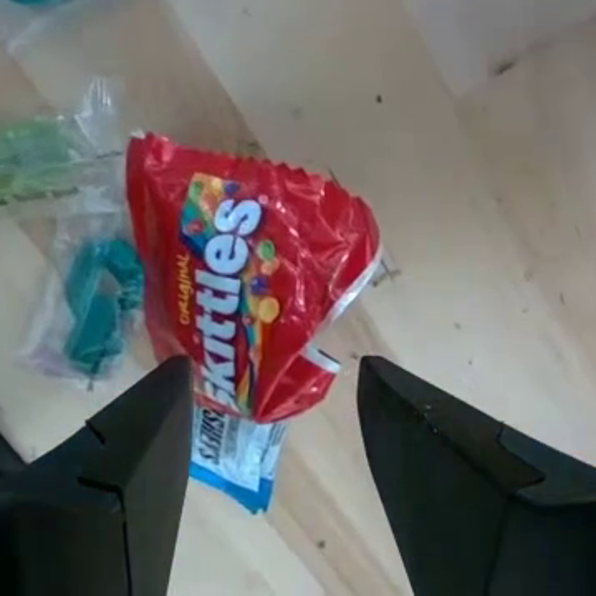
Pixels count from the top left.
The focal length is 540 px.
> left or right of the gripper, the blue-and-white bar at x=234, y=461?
Left
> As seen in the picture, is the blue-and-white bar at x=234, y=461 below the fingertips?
Yes
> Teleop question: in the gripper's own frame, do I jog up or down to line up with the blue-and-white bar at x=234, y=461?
Down
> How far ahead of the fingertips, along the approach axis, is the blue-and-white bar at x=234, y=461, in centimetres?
3.7cm
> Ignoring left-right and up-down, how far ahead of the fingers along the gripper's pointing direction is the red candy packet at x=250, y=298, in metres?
0.019m
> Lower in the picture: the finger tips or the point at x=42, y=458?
The point at x=42, y=458
